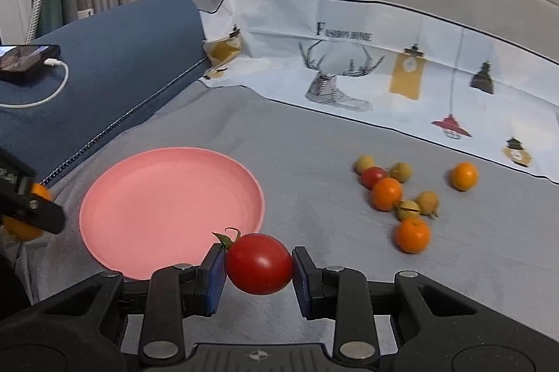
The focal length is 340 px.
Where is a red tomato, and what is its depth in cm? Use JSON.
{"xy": [259, 265], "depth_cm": 12.5}
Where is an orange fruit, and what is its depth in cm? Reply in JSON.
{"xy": [413, 235], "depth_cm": 31.6}
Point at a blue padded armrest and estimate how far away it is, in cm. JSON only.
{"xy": [123, 54], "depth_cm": 43.3}
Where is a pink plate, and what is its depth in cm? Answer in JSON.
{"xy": [152, 213], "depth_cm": 35.0}
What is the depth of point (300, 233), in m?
0.347
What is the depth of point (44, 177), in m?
0.333
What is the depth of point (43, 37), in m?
0.404
